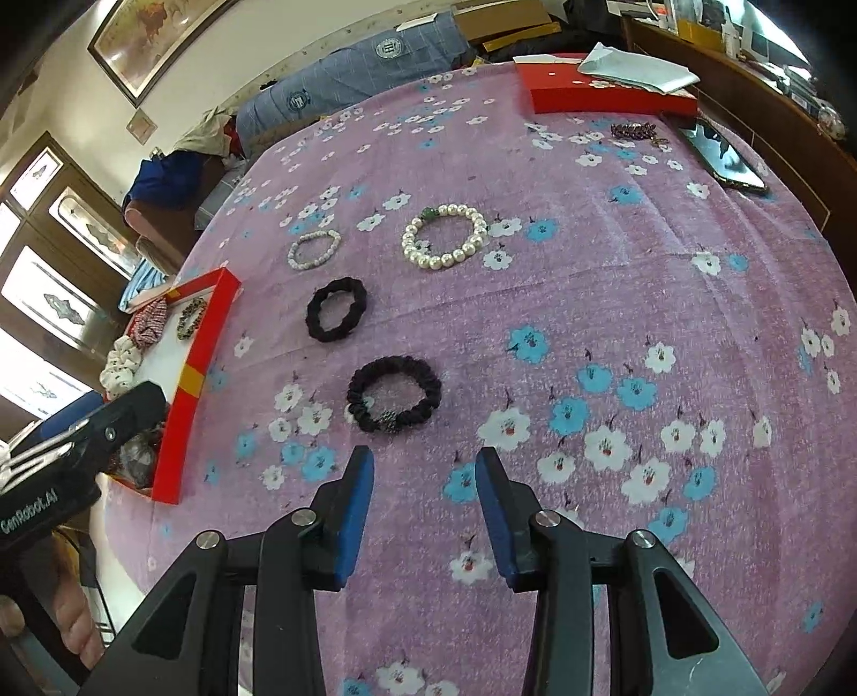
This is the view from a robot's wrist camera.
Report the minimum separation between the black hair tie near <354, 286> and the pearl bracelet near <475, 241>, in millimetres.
40
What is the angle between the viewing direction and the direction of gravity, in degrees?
34
